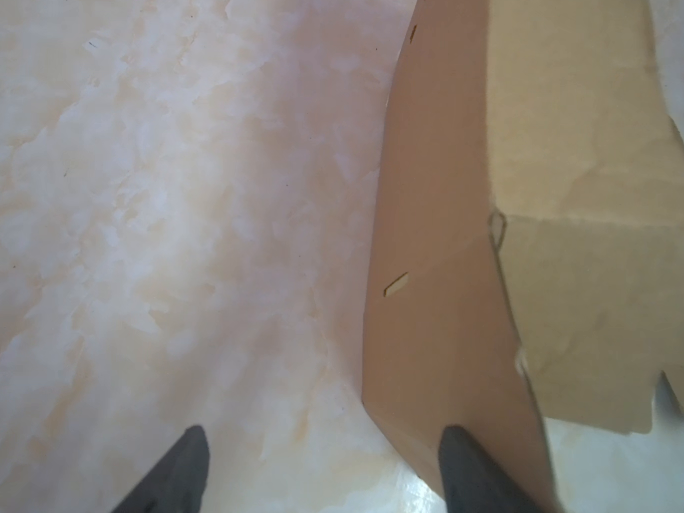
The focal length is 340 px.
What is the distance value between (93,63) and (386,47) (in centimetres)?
22.6

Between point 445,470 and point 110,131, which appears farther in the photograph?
point 110,131

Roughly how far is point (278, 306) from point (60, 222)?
0.485 ft

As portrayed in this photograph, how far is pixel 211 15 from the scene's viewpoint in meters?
0.26

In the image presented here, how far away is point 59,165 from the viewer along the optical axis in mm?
213

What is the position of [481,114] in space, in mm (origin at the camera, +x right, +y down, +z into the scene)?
(37, -36, 93)

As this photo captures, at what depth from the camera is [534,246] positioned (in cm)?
8.1

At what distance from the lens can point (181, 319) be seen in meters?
0.20

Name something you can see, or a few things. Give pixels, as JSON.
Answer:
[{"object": "box", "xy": [442, 317]}]

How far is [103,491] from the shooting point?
0.17 m

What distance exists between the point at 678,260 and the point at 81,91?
12.63 inches

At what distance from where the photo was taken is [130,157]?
22.2cm

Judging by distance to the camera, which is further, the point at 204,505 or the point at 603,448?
the point at 603,448

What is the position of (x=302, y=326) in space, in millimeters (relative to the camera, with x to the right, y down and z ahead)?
(-26, 41, 212)

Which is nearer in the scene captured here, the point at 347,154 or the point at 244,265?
the point at 244,265

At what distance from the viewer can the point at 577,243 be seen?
8.0 cm

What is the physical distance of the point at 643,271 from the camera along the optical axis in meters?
0.08

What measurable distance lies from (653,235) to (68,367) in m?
0.26
